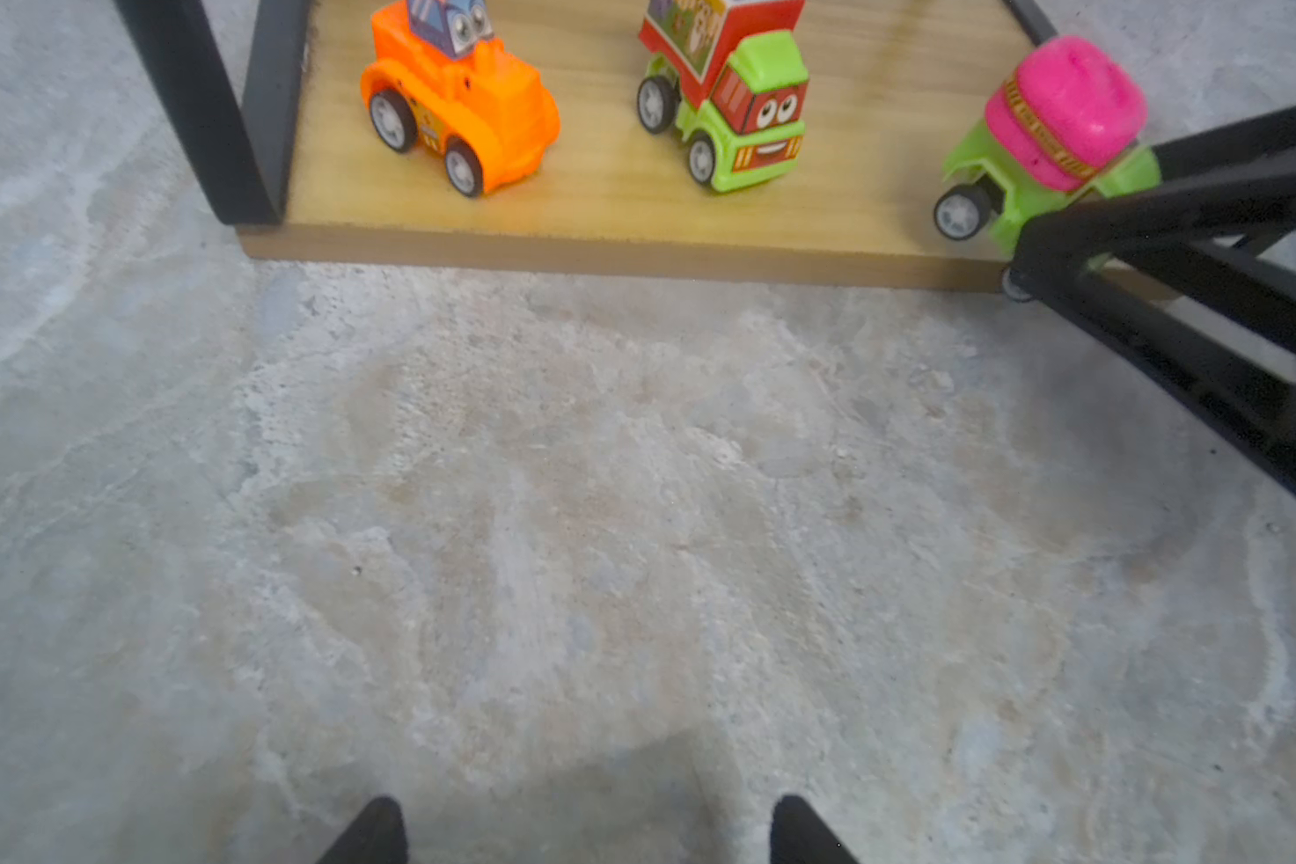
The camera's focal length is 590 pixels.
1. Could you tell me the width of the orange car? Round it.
0.04 m
